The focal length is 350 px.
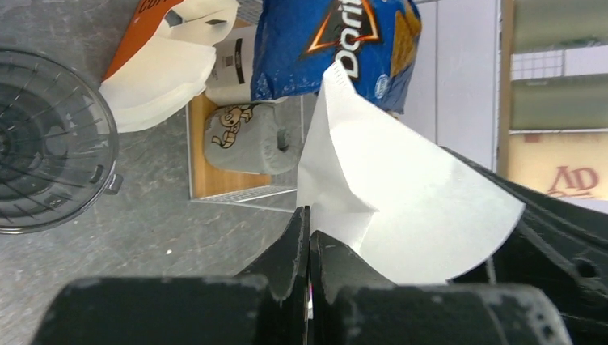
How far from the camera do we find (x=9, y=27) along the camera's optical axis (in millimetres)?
332

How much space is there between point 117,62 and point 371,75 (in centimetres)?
28.9

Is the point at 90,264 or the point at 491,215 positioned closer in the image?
the point at 491,215

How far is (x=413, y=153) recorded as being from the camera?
6.13 inches

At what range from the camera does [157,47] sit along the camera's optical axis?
414 mm

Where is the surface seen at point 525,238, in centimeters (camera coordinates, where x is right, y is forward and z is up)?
(9.7, 15.0, -2.9)

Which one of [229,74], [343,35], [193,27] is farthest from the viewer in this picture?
[229,74]

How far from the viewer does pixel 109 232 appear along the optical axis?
422 millimetres

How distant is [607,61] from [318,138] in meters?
0.481

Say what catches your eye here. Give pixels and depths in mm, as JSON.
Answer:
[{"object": "blue chip bag", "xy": [338, 30], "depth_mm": 368}, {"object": "filter", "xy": [403, 207], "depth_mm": 145}]

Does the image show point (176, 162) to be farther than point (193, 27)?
Yes

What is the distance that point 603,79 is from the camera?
0.366m

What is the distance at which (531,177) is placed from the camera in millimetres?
388

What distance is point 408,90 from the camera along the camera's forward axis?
21.45 inches

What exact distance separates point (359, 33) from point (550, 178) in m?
0.268

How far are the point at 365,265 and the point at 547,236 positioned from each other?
0.359 feet

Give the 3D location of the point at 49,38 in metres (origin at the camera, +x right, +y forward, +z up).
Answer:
(-0.260, 0.361, 0.137)

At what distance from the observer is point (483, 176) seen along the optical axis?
157 millimetres
